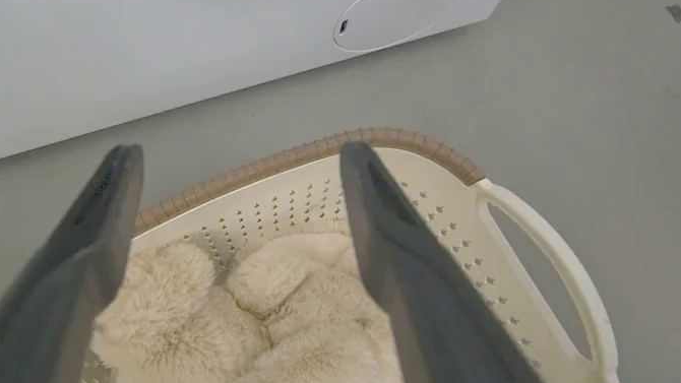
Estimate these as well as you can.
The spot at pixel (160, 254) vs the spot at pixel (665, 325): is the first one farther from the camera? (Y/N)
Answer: N
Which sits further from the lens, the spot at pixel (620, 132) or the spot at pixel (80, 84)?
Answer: the spot at pixel (620, 132)
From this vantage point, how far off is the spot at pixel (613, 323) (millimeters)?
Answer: around 452 mm
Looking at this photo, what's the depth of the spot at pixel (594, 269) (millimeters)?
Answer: around 464 mm
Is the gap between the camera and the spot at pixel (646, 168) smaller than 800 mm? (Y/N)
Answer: Y
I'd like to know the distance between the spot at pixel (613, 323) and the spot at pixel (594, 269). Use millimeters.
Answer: around 43 mm
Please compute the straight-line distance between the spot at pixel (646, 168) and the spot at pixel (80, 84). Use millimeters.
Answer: around 498 mm
